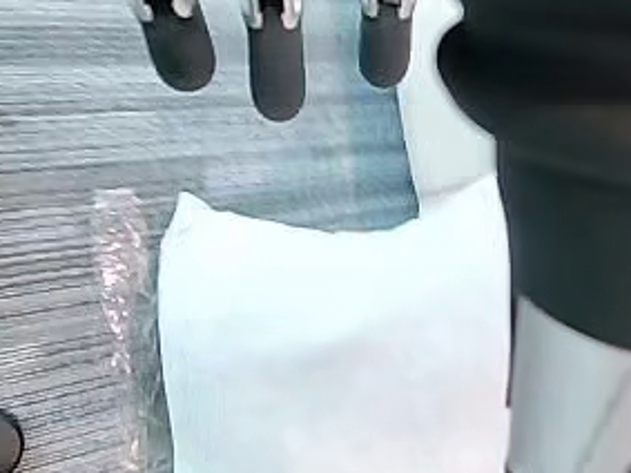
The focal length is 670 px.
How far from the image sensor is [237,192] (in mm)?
648

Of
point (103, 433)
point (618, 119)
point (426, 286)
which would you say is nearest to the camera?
point (618, 119)

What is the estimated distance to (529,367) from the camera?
7.4 centimetres

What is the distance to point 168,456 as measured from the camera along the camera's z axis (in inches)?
23.84

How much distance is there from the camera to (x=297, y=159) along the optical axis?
0.675 metres

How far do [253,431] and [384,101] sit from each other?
1.257 ft

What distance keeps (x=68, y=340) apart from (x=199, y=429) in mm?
137

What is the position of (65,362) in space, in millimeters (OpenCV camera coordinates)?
(-204, 104, 586)

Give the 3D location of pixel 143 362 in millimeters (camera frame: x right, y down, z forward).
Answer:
(-147, 108, 605)

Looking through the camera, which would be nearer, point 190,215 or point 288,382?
point 288,382

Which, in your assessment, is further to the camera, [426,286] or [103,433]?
[103,433]

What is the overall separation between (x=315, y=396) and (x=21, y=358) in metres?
0.272

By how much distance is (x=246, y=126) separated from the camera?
0.658m

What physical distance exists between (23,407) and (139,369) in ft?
0.296

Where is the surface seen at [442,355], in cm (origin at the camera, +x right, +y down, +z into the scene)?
(7.3, 6.8, 38.4)

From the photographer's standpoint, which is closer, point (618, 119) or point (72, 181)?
point (618, 119)

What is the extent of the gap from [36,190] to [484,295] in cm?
39.7

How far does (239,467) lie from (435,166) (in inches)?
12.62

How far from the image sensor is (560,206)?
6.1 centimetres

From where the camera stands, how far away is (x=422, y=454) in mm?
384

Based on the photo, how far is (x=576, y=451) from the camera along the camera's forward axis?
0.074 metres

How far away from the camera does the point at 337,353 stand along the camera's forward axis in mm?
431

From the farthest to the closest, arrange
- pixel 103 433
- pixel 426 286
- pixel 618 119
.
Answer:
1. pixel 103 433
2. pixel 426 286
3. pixel 618 119
